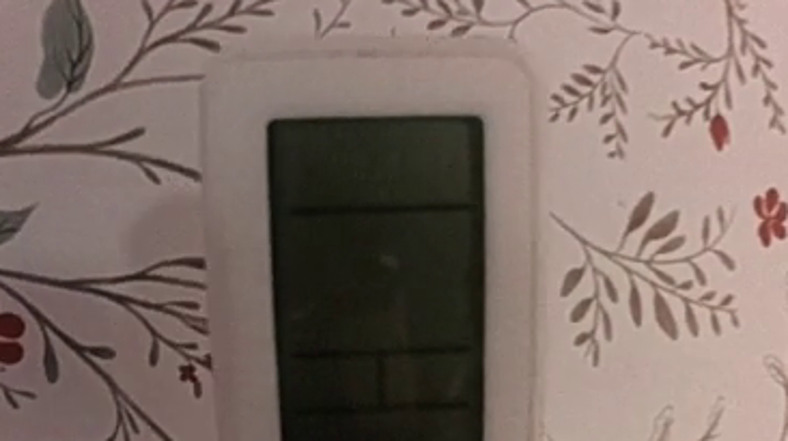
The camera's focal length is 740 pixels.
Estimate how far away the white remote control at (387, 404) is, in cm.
8.2
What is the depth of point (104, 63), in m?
0.148
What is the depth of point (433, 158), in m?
0.076
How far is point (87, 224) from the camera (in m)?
0.145
